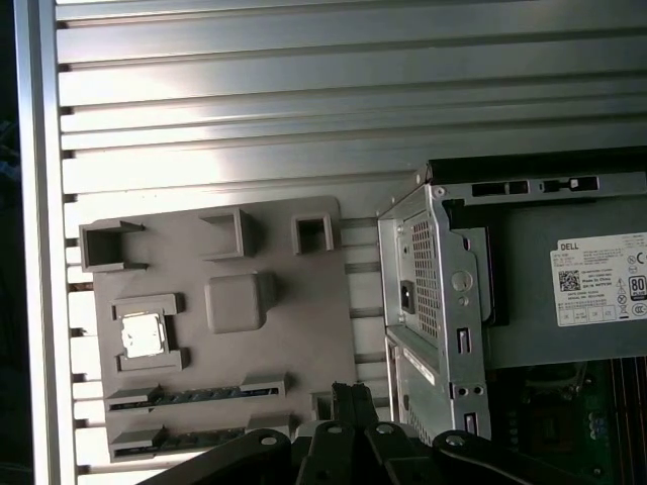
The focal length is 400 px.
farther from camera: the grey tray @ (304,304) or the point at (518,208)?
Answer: It would be the grey tray @ (304,304).
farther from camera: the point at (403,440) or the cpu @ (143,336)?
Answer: It would be the cpu @ (143,336).
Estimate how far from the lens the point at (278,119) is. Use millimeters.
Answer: Roughly 359mm.
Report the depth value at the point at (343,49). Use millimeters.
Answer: Approximately 361mm.
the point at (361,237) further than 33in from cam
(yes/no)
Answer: No
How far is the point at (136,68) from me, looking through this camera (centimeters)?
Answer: Maybe 35.9cm.
